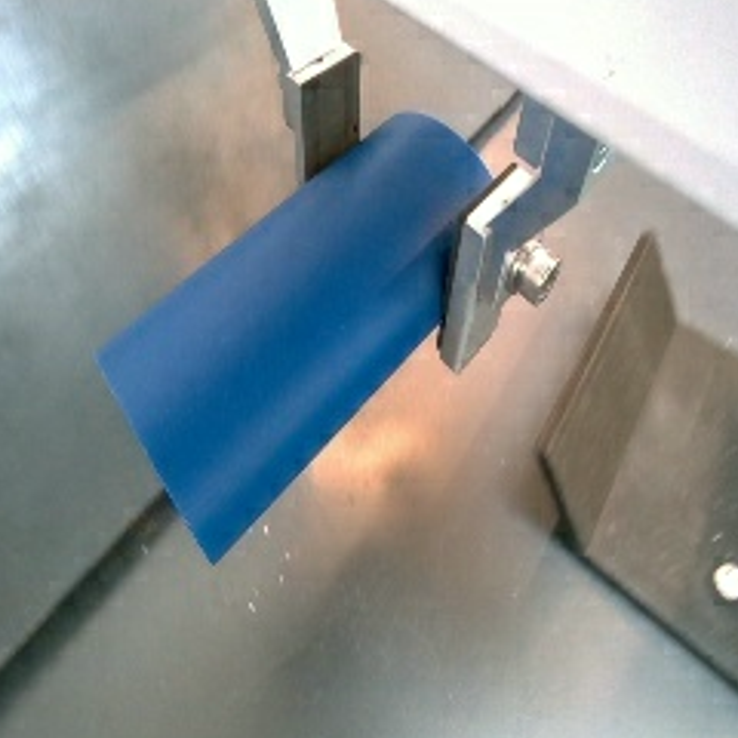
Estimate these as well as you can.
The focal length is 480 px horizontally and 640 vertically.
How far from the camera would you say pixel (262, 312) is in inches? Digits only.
4.5
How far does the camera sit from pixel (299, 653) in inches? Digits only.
7.1
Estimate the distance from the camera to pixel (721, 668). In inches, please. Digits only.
6.8
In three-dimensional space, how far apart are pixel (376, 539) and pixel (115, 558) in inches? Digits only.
4.2
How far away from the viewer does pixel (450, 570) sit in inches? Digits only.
7.7
